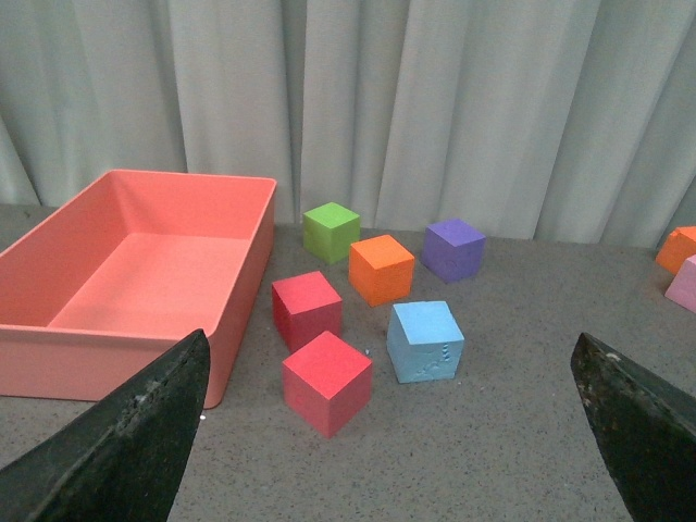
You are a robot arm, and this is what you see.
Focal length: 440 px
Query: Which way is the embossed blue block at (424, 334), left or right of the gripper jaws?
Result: Right
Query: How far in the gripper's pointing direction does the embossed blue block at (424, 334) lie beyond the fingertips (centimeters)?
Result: About 26.0 cm
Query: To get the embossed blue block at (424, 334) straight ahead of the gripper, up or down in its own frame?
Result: Down
